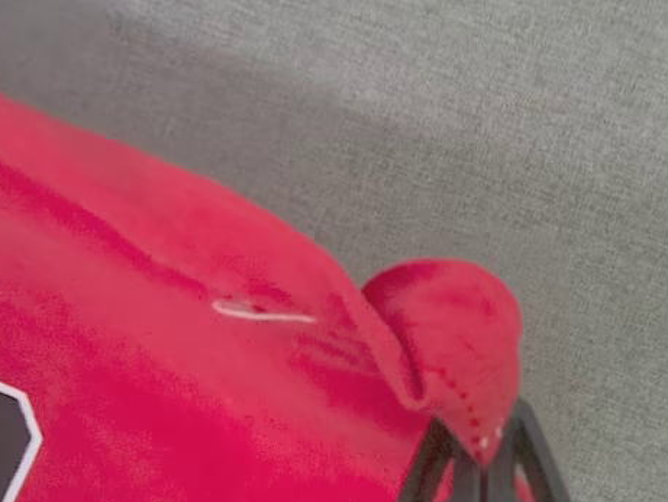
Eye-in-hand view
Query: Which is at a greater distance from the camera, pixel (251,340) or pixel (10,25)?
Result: Seen from the camera, of pixel (251,340) and pixel (10,25) the further one is pixel (10,25).
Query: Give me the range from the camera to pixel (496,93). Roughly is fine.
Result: Along the camera's viewing axis, pixel (496,93) is 9 in out.
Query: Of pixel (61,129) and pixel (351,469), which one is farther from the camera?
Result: For pixel (351,469) versus pixel (61,129), the deeper object is pixel (61,129).
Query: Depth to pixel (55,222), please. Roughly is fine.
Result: The camera's distance to pixel (55,222) comes out to 8 in.
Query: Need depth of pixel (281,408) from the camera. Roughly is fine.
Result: From the lens, pixel (281,408) is about 8 in away.
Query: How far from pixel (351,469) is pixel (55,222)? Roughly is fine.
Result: The vector from pixel (55,222) to pixel (351,469) has a length of 4 in.
